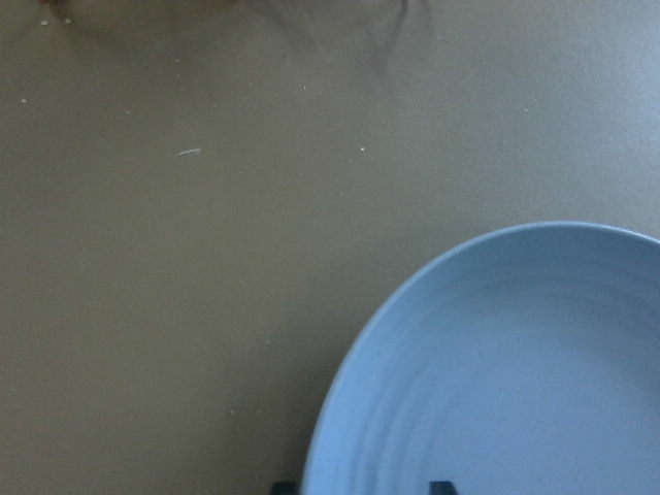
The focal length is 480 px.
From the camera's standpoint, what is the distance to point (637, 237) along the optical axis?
192 mm

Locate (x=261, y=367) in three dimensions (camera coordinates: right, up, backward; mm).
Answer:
(-26, -44, -181)

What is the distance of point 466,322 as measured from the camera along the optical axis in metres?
0.19

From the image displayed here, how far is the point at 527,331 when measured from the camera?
0.20m

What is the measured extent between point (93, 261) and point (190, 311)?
0.137 feet

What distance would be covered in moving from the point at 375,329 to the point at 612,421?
108 millimetres

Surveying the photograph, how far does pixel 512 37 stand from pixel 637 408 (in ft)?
0.63

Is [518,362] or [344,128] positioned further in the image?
[344,128]

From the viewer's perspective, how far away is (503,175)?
22.9 centimetres

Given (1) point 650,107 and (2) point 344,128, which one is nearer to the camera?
(2) point 344,128

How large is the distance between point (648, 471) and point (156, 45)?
276 mm

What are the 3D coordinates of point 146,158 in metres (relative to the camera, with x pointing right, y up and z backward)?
(-0.077, 0.038, -0.201)

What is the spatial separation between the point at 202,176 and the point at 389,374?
0.11 meters

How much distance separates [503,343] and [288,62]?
0.16 meters

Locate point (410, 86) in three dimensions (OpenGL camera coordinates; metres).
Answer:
(0.040, 0.081, -0.237)

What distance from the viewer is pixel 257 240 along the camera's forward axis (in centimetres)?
19.7

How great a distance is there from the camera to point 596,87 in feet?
0.85

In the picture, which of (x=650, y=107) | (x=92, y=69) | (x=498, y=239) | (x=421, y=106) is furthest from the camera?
(x=650, y=107)

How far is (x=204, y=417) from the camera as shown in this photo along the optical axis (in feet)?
0.56

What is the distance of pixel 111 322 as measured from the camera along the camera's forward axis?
0.18 meters

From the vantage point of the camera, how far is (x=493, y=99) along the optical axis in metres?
0.24

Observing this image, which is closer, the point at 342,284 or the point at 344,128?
the point at 342,284

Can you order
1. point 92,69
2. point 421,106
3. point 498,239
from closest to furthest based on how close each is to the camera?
point 498,239 → point 92,69 → point 421,106
